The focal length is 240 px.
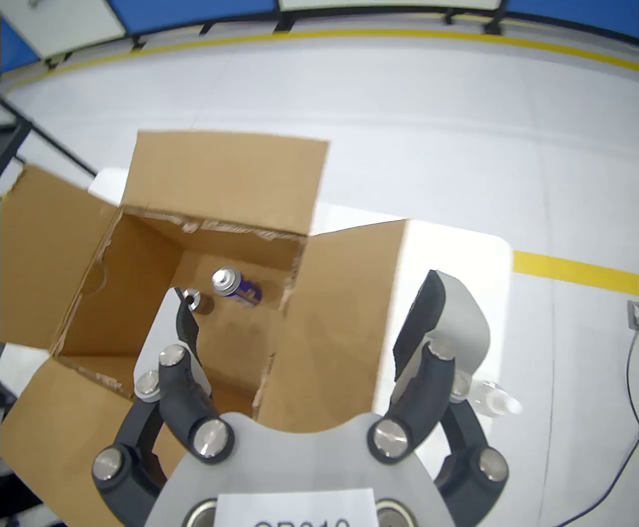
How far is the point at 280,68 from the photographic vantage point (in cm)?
149.3

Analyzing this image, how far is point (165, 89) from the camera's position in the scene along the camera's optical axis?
5.017 feet

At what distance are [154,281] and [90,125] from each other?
1853 millimetres

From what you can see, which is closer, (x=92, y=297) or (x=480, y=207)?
(x=92, y=297)

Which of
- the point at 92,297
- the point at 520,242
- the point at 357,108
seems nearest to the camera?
the point at 92,297

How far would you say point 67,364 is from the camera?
11.62 inches

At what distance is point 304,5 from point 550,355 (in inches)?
97.88

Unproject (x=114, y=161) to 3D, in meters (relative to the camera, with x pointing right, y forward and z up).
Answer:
(-1.146, 1.337, 0.589)

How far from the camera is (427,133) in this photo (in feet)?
3.919

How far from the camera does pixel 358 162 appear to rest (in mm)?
1149

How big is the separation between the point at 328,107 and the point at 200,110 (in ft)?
2.525

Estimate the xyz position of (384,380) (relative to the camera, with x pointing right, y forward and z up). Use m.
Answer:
(0.108, 0.360, -0.176)

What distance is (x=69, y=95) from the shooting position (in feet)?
5.561

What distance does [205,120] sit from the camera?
137.4 centimetres

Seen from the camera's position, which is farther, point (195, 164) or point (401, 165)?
point (401, 165)

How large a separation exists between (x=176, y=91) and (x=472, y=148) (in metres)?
1.809

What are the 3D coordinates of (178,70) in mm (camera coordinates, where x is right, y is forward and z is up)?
(-941, 1598, 1366)

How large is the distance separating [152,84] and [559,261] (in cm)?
251.3

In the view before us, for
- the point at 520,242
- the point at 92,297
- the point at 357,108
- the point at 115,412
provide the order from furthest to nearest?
the point at 357,108, the point at 520,242, the point at 92,297, the point at 115,412

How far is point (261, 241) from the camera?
33.2 cm

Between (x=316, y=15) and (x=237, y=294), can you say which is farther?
(x=316, y=15)

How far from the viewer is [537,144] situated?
1078 millimetres

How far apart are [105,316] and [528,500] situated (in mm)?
1253
